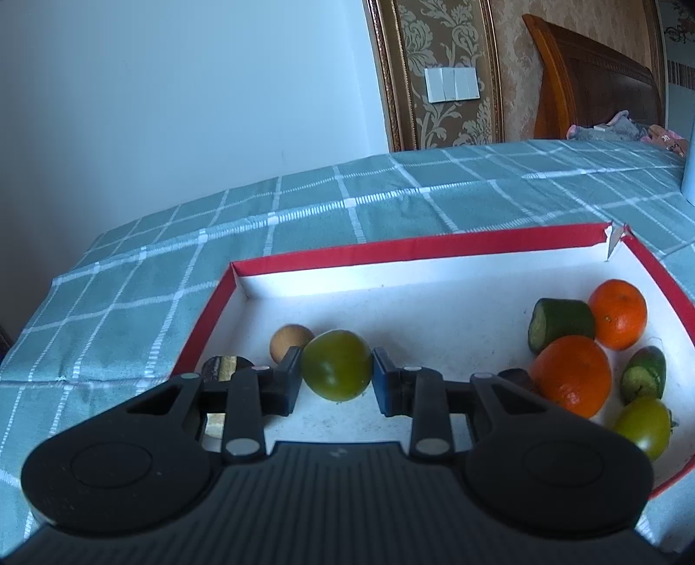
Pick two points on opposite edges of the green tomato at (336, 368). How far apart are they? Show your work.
True size ≈ 3.3 cm
Opposite edges: (336, 329), (336, 400)
Apparent size = 400 − 329 = 71 px
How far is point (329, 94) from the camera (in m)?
0.677
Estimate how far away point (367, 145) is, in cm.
77.5
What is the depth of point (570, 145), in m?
0.481
